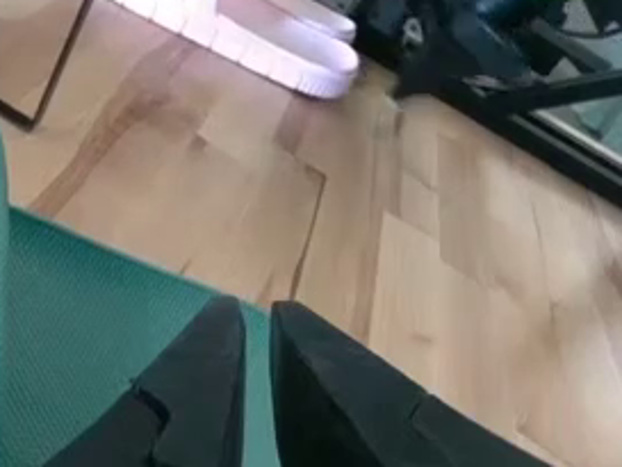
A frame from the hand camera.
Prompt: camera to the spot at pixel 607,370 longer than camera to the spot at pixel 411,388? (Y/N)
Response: Y

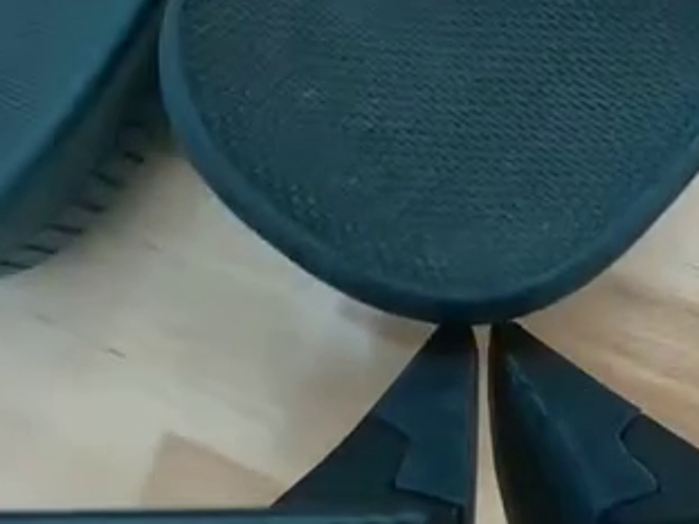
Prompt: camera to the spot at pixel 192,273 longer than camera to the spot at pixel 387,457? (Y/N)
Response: Y

